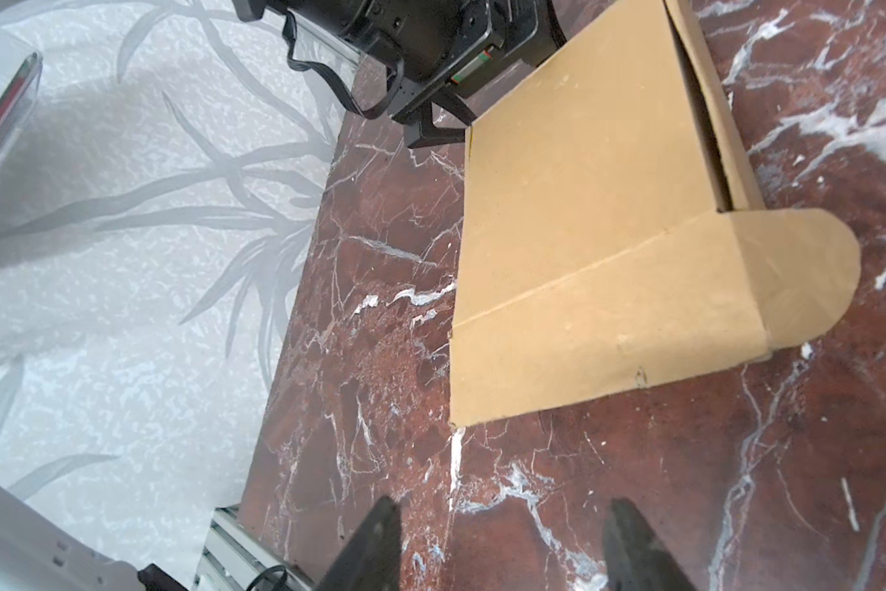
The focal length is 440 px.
Relative to where the hand is now, is the paper box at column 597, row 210 left or right?
right
Still short of the paper box after the jaws advance 6 cm straight ahead?
Yes.
